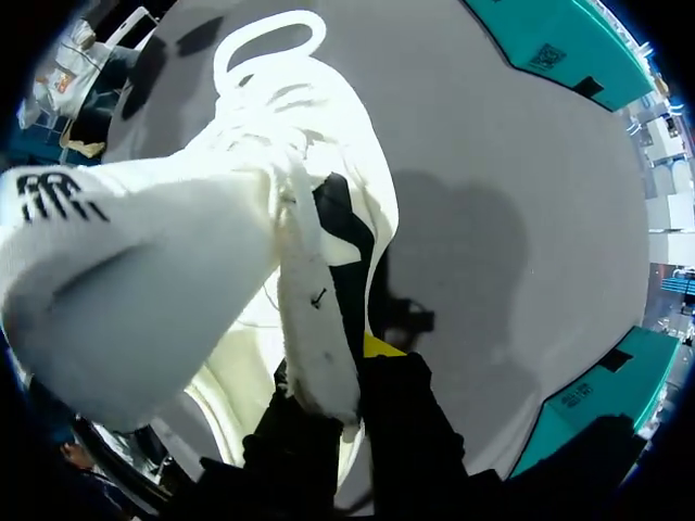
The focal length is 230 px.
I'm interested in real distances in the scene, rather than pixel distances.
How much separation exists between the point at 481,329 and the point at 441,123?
0.18 m

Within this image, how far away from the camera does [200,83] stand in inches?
6.79

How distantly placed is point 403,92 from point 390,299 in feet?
0.57

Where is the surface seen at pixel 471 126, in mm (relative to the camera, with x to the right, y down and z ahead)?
(103, -107, 160)

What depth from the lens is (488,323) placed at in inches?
6.40

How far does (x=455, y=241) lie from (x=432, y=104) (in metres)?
0.12

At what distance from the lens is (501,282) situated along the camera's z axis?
16.2 centimetres

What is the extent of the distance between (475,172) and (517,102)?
4.49 inches

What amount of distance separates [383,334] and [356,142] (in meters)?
0.15

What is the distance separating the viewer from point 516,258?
160 mm

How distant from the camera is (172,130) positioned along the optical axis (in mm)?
175

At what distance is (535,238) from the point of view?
0.519 ft

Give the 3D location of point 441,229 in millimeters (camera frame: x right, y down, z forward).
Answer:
(67, -15, 164)

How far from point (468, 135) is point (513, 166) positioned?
50 millimetres

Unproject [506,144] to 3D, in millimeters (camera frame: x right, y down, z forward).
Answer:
(139, -95, 158)

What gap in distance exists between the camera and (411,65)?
0.527 ft

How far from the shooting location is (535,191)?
157 mm

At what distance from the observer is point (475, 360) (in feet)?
0.54
